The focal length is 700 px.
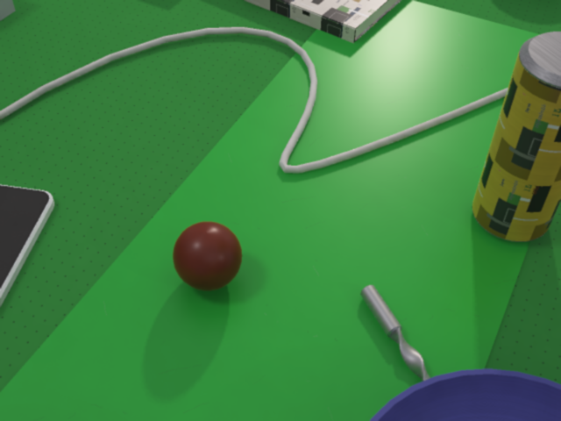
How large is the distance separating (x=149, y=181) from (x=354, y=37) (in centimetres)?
23.9

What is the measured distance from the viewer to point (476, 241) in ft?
1.554

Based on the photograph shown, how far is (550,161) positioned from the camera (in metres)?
0.415

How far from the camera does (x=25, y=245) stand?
1.505ft

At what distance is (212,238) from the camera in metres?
0.418

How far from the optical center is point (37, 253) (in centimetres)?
46.4

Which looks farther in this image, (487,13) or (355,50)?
(487,13)

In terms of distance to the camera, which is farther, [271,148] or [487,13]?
[487,13]

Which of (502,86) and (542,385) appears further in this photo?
(502,86)

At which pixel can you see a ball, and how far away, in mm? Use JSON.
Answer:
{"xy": [207, 255], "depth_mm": 414}

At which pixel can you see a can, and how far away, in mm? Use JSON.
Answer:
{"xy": [525, 148], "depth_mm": 415}

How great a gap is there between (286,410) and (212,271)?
0.295 feet

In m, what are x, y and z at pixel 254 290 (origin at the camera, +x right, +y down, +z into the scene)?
(-0.016, 0.051, 0.444)

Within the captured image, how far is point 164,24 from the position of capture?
65.1 centimetres

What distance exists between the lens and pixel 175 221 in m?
0.483

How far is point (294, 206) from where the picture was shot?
0.494 metres

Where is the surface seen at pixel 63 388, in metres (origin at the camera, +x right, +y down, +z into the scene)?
(-0.122, 0.100, 0.396)

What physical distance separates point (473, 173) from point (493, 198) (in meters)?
0.067

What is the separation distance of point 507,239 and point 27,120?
0.373 metres
